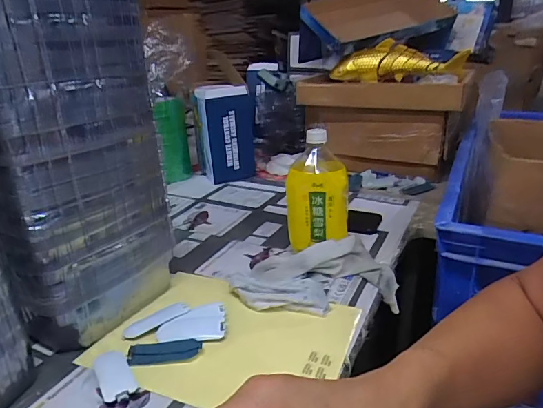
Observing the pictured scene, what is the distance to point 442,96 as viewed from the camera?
0.872 metres

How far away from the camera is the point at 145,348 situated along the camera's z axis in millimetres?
492

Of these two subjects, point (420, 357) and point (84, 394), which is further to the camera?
point (84, 394)

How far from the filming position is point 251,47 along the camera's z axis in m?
1.308

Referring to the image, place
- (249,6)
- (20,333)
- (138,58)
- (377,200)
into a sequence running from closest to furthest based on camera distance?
1. (20,333)
2. (138,58)
3. (377,200)
4. (249,6)

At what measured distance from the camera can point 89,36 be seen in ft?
1.377

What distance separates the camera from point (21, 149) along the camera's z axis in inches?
15.46

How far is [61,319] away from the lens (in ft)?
1.524

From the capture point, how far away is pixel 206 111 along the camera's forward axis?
3.111ft

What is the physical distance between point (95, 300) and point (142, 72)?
27.6 centimetres

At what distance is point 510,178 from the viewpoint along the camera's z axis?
0.550 m

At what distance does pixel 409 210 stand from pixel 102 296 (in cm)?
61.1

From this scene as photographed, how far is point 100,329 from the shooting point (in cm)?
52.1

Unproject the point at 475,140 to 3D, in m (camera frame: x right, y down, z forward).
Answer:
(0.478, -0.149, 0.972)

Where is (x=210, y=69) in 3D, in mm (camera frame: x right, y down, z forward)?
(-202, -447, 1378)

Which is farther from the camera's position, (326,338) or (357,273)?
(357,273)

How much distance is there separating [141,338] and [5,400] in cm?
14.4

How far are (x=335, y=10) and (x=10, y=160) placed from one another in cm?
94.1

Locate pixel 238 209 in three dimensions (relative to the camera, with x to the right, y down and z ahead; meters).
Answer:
(-0.071, 0.012, 0.878)

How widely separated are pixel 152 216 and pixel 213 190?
44.2 centimetres

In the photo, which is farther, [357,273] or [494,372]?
[357,273]

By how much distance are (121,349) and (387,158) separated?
0.756 metres

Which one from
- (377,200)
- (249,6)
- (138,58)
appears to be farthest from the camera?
(249,6)
